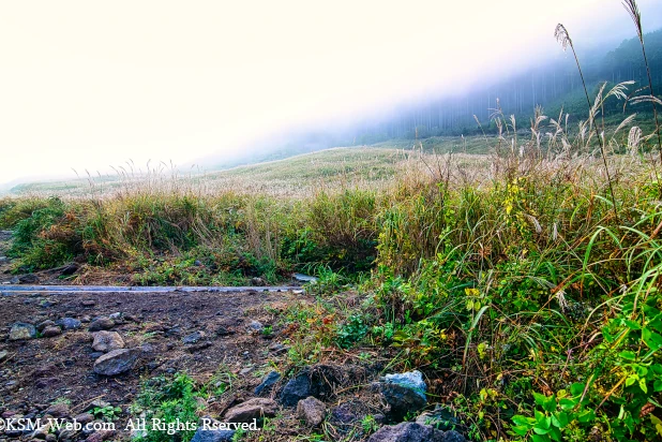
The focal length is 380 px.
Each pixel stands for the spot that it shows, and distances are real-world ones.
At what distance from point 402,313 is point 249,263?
3.47m

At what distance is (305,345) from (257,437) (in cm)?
75

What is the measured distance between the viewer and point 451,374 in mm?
2132

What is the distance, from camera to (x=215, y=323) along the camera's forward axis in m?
3.42

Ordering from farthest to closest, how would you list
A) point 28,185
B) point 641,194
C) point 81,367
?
1. point 28,185
2. point 81,367
3. point 641,194

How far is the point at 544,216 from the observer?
8.05ft

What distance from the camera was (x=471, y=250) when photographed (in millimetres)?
2671

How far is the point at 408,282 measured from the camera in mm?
2709

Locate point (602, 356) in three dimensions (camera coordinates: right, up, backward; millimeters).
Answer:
(998, -498, -1395)

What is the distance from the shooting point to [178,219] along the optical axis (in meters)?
7.05

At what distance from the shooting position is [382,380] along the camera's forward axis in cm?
208

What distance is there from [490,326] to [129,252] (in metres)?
5.45

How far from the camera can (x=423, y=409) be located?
1.97 m

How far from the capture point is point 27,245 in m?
7.08

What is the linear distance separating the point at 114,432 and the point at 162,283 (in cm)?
324

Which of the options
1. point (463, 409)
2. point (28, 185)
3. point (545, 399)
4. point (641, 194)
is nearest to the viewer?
point (545, 399)

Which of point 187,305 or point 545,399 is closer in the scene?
point 545,399

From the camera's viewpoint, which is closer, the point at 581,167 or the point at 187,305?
the point at 581,167

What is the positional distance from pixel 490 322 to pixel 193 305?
298 cm

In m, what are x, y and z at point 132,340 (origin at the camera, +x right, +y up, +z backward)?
(-1.61, -0.97, -3.07)

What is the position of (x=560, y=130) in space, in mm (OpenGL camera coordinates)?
(1669, 656, -2771)

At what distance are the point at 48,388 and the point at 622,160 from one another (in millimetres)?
4152

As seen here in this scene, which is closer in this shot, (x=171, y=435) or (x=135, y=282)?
(x=171, y=435)
